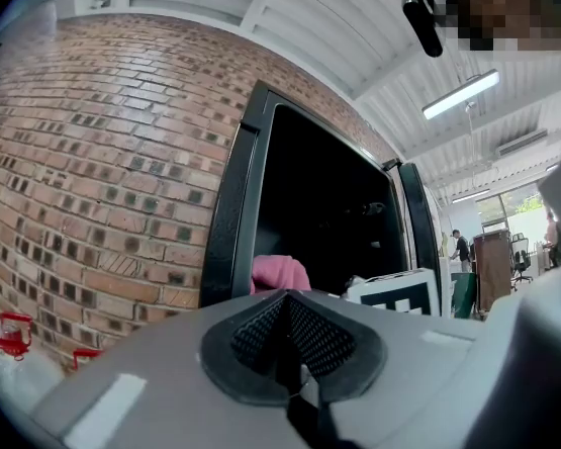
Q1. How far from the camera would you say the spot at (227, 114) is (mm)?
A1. 537 millimetres

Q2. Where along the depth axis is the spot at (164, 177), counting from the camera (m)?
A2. 0.392 metres

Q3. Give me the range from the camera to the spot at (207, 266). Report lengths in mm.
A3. 94 millimetres

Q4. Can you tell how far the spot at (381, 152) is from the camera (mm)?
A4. 1410 millimetres

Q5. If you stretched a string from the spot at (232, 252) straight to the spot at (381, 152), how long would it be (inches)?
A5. 76.3 inches

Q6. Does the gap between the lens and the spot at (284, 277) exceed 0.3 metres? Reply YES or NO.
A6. NO

